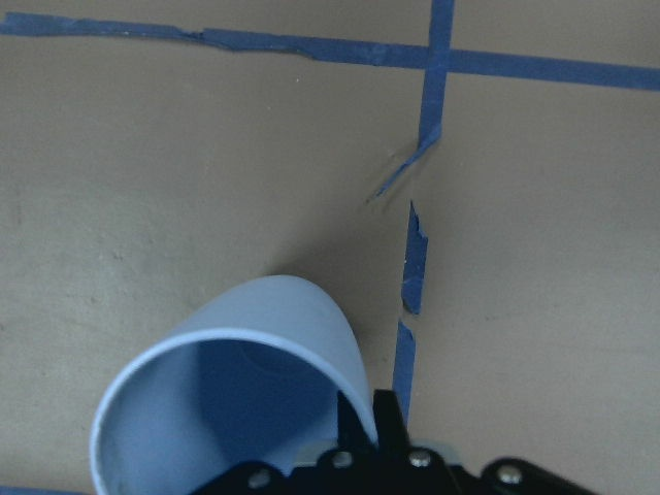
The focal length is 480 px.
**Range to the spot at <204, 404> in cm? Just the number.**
18.6

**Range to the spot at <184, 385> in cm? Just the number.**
18.0

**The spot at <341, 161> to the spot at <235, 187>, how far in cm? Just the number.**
5.1

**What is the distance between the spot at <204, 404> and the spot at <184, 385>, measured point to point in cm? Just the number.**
1.2

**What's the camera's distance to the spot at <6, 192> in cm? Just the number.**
22.5

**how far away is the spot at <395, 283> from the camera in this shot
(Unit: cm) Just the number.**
23.2

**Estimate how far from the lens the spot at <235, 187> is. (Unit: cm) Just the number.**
22.4

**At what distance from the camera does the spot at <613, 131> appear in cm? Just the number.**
21.9

